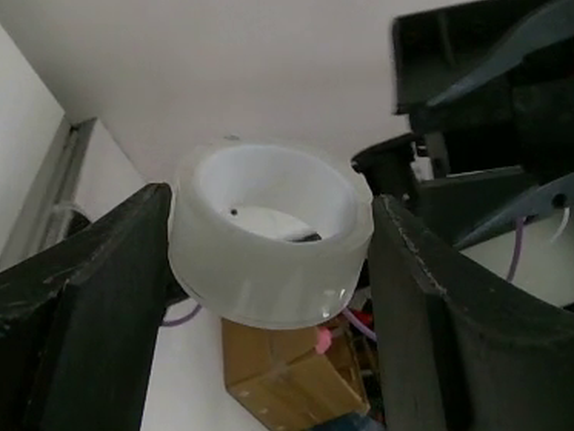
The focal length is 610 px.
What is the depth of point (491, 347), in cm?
5.8
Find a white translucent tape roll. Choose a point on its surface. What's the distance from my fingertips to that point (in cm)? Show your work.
Where the fingertips would meet: pixel (267, 202), depth ≈ 14.9 cm
White translucent tape roll: pixel (259, 279), depth ≈ 12.9 cm
Ahead = object depth − fingertip depth = 12.9 − 14.9 = -2.0 cm
Right of the fingertips ≈ -0.1 cm
Down from the fingertips ≈ 1.4 cm
Straight-line distance = √(ahead² + right² + down²) = √((-2.0)² + (-0.1)² + 1.4²) = 2.4 cm
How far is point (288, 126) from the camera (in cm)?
89.9
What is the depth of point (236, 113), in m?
0.879
